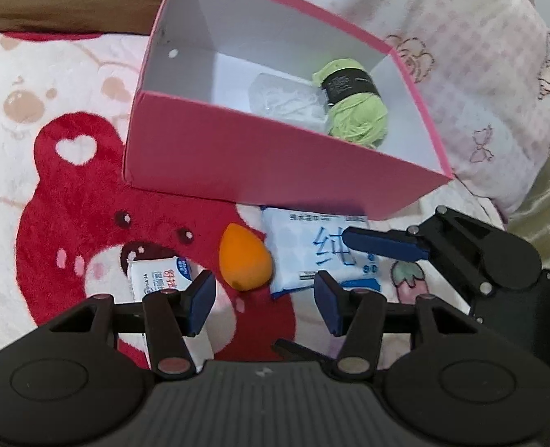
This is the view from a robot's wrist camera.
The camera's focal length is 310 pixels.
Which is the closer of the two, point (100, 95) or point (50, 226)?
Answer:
Point (50, 226)
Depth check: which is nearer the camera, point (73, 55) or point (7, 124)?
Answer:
Point (7, 124)
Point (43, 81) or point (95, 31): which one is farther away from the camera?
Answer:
Point (95, 31)
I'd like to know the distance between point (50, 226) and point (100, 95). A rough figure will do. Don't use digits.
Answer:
Fourteen centimetres
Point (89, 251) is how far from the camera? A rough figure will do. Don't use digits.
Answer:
Nineteen centimetres
